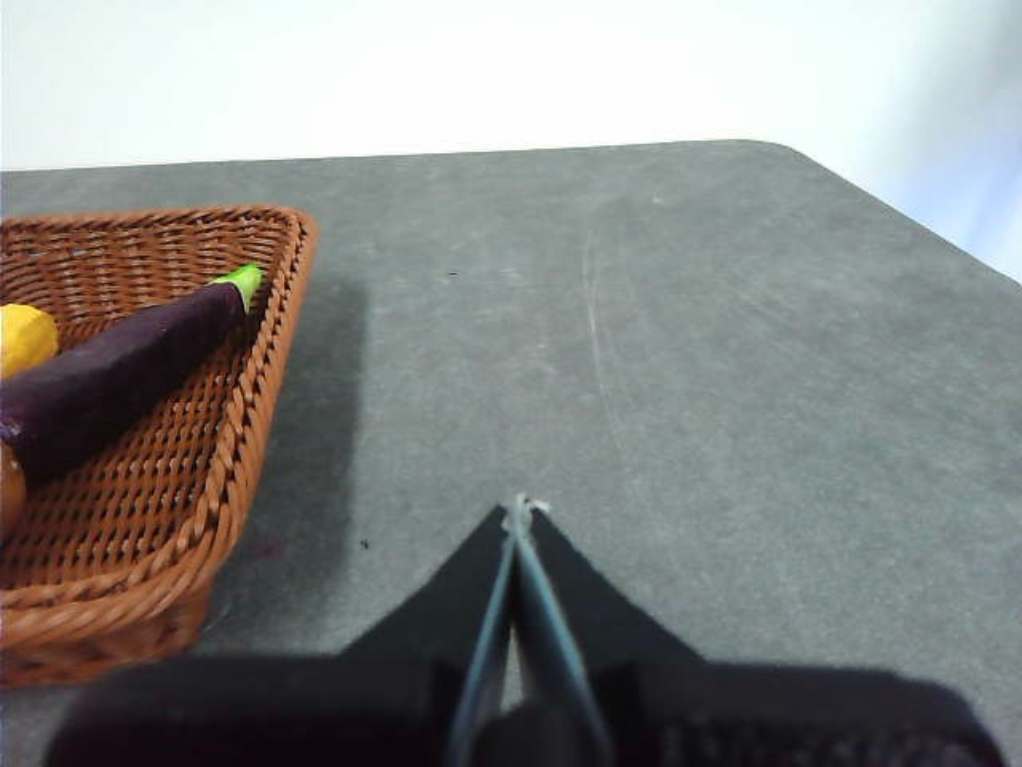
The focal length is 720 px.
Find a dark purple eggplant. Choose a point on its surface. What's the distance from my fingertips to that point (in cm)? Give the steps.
Where the fingertips would meet: at (523, 520), depth ≈ 13.4 cm
Dark purple eggplant: at (120, 376), depth ≈ 30.2 cm
Ahead = object depth - fingertip depth = 30.2 - 13.4 = 16.8 cm
Right of the fingertips ≈ -16.8 cm
Down from the fingertips ≈ -2.8 cm
Total distance = √(ahead² + right² + down²) = √(16.8² + (-16.8)² + (-2.8)²) = 23.9 cm
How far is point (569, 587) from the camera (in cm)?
9.6
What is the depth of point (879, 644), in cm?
25.0
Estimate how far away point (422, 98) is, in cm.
68.6
